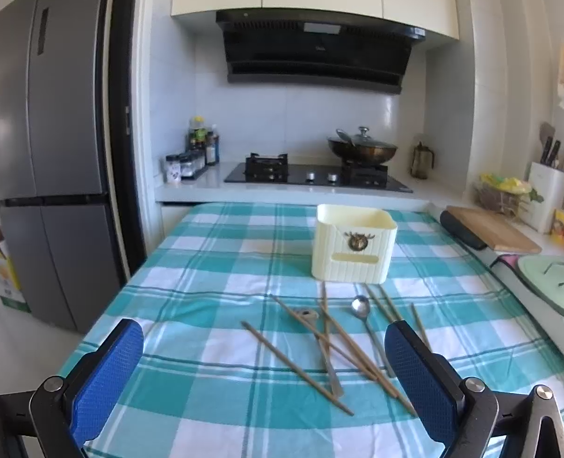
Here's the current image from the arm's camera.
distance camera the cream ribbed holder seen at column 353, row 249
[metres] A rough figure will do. 0.54 metres.
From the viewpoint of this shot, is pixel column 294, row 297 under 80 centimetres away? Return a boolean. True
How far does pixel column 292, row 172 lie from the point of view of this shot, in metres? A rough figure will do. 1.27 metres.
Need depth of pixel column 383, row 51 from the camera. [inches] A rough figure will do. 44 inches.
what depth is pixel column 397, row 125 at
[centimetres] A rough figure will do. 143 centimetres.
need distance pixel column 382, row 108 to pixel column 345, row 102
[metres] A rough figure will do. 0.21 metres.
